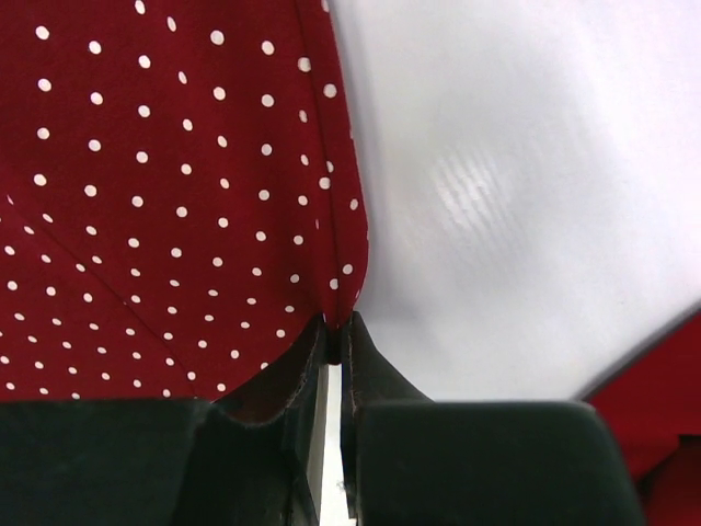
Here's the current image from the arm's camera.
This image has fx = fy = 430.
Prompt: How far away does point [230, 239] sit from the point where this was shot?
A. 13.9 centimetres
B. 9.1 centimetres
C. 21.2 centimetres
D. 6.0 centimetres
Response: A. 13.9 centimetres

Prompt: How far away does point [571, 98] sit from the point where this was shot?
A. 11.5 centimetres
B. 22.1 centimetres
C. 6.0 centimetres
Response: A. 11.5 centimetres

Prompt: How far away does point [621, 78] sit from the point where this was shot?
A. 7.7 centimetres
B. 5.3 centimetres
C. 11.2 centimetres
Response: C. 11.2 centimetres

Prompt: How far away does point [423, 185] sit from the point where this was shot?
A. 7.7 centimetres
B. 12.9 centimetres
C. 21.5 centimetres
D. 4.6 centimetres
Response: B. 12.9 centimetres

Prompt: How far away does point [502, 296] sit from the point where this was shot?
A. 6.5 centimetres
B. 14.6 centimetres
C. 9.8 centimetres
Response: B. 14.6 centimetres

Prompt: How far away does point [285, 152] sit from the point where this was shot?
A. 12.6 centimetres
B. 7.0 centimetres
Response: A. 12.6 centimetres

